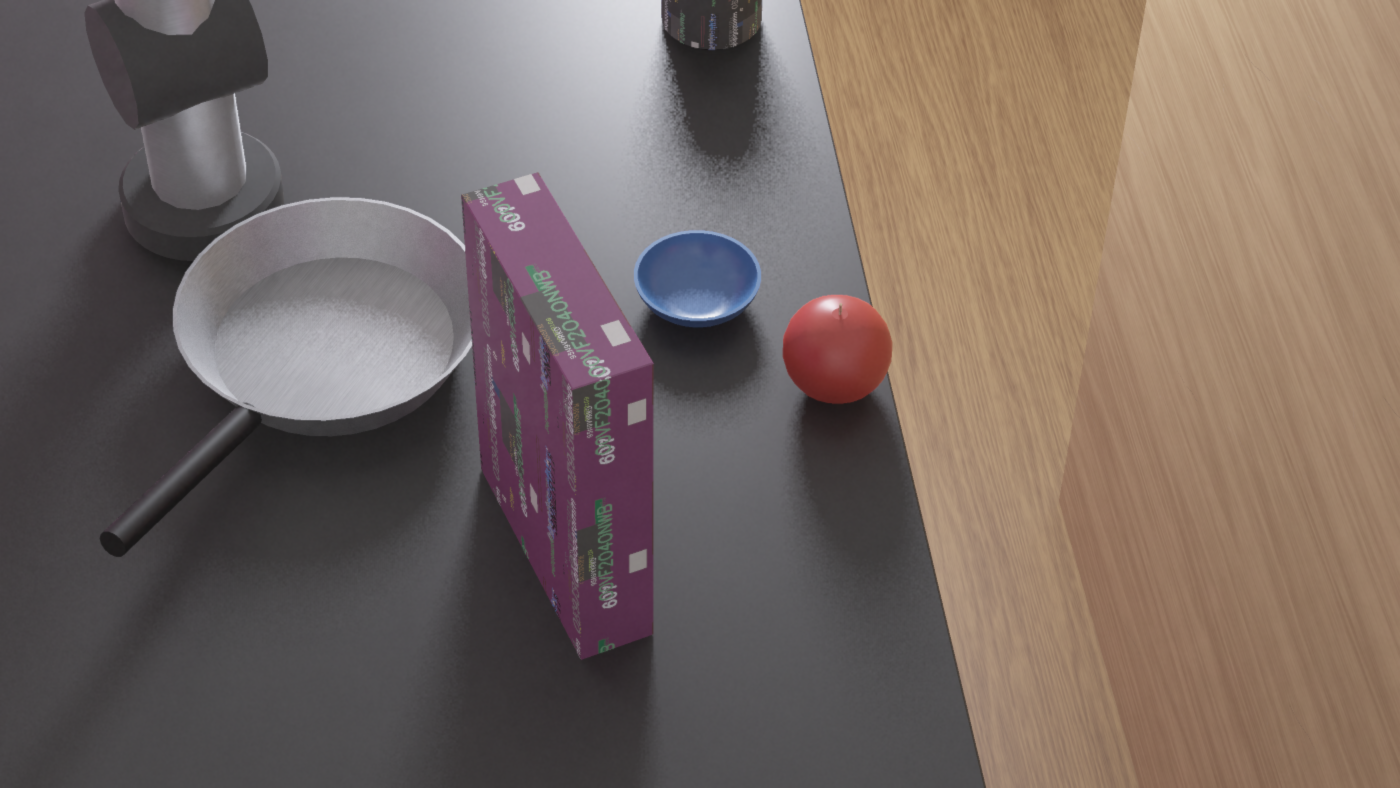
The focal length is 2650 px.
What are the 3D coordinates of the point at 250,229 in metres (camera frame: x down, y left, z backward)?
(-0.131, 0.357, -2.108)

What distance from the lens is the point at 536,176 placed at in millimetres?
1796

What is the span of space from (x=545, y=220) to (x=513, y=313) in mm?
68

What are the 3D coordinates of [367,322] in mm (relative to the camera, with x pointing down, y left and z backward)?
(-56, 262, -2089)

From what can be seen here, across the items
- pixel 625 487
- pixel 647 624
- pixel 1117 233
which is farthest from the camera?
pixel 1117 233

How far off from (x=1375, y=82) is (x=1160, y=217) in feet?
2.015

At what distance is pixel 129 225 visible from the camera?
2.144 meters

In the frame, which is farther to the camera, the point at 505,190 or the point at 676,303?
the point at 676,303

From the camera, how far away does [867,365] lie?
6.544ft

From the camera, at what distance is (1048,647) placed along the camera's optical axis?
9.687ft

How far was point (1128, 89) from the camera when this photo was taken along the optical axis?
11.775 ft

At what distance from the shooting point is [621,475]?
1.747m

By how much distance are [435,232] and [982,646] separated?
107.6cm

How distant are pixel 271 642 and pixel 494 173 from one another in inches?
19.95

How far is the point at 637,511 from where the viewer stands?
1782mm

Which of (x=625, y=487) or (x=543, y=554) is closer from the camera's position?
(x=625, y=487)

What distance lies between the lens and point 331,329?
6.836 ft
